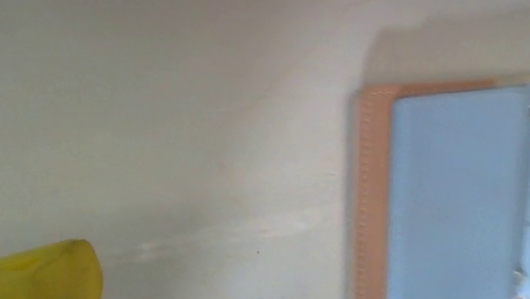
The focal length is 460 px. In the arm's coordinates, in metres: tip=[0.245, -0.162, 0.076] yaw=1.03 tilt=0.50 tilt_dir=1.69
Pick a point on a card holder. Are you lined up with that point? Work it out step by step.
Card holder: at (480, 173)
Going straight down, the gripper lands at: (252, 175)
Offset right in the picture ≈ 0.085 m
Offset up in the picture ≈ -0.010 m
Picture right, in the arm's axes = (cos(yaw), sin(yaw)) = (cos(1.03), sin(1.03)) = (0.515, 0.857)
Picture up, in the arm's axes = (-sin(yaw), cos(yaw)) = (-0.857, 0.515)
Move = offset right × picture right + offset up × picture up = 0.085 × (0.515, 0.857) + (-0.010) × (-0.857, 0.515) = (0.052, 0.068) m
Target = tip + move = (0.245, -0.162) + (0.052, 0.068) = (0.297, -0.094) m
Distance to move = √(0.052² + 0.068²) = 0.086 m
Lined up (within 0.02 m)? 0.086 ≥ 0.02, so no
